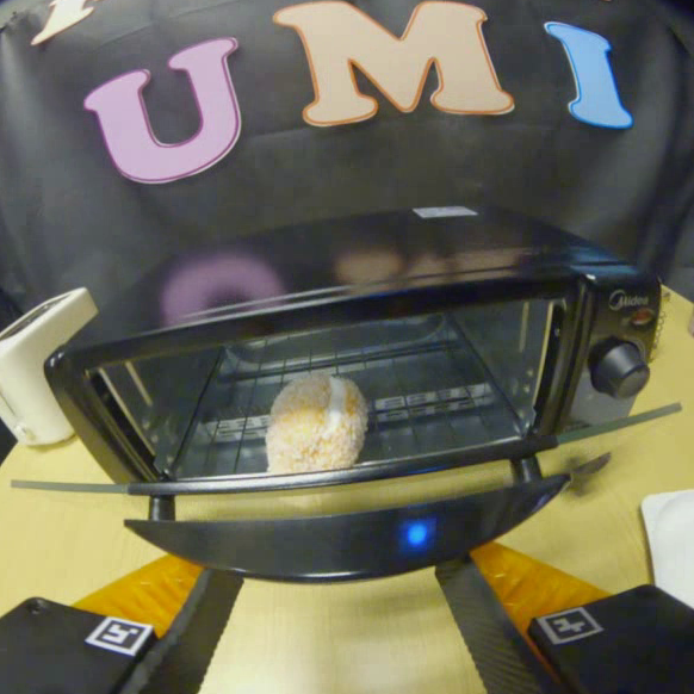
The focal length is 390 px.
Q1. What would you say the width of the food at x=315, y=423 is? Round it.
A1. 2 inches.

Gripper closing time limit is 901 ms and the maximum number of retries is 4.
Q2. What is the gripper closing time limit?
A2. The gripper closing time limit is 901 ms.

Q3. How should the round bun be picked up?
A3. Grip it gently from both sides so it doesn't get squashed.

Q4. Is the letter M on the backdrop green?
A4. No, it isn't green.

Q5. what is distance of the food at x=315, y=423 to the camera
Round it.
A5. 8 inches.

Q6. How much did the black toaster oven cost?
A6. I can't tell what the oven cost from a photo.

